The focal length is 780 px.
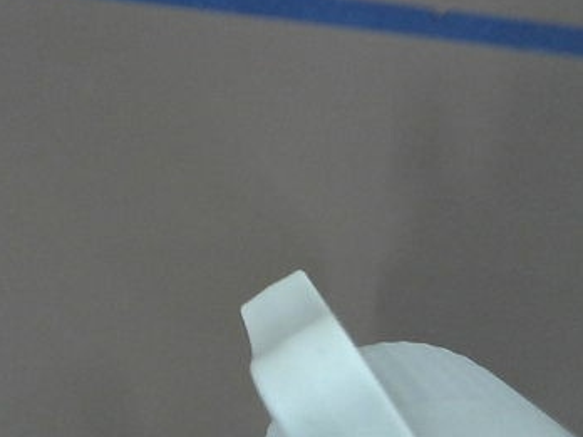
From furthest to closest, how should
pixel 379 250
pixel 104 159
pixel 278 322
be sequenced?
pixel 379 250, pixel 104 159, pixel 278 322

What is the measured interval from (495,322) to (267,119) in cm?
11.3

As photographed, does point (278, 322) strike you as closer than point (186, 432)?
Yes

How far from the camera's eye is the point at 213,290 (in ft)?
0.901

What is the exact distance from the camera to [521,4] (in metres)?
0.281

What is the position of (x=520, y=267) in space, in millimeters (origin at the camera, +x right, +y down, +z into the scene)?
(83, 18, 294)

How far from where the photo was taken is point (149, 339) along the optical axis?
27.3cm

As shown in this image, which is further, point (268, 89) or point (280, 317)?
point (268, 89)

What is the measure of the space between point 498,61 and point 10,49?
0.554ft

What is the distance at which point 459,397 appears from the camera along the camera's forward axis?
0.488 feet

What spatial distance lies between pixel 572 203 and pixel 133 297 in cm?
16.3

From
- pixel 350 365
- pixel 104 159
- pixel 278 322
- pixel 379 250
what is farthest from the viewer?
pixel 379 250

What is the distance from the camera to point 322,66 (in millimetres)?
271

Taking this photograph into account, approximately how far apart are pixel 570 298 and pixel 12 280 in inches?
7.97

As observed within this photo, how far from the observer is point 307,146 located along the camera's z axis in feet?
0.898

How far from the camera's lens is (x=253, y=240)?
0.902 ft

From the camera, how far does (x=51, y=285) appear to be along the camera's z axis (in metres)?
0.264

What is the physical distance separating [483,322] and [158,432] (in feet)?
0.411

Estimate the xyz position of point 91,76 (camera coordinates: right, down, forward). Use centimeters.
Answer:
(-6.7, -4.8, 25.7)

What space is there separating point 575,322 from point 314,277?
0.101 m

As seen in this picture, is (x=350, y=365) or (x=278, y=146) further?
(x=278, y=146)

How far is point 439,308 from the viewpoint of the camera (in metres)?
0.291

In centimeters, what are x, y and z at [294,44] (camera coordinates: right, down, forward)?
(0.1, -6.0, 26.8)
